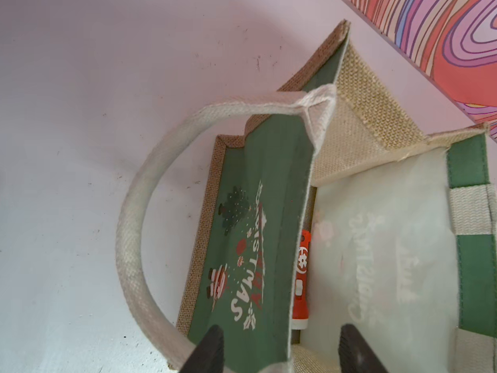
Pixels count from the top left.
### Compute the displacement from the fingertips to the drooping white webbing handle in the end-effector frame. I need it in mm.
Right: 17 mm, up: 62 mm and forward: 82 mm

